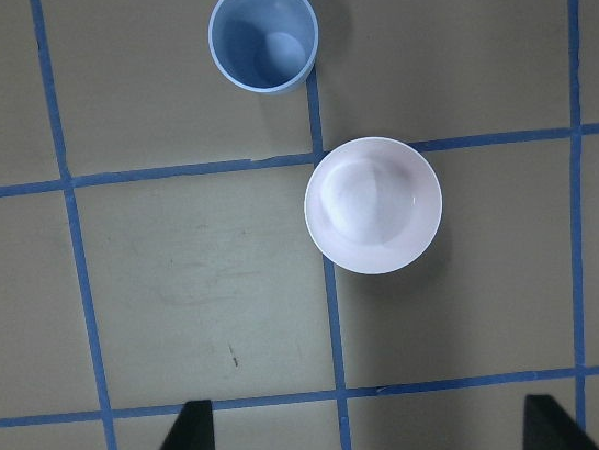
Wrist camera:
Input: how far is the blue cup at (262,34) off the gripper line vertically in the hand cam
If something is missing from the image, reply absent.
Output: Up by 19.8 cm.
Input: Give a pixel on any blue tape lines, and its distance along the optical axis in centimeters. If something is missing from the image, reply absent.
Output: (75,236), 49.2 cm
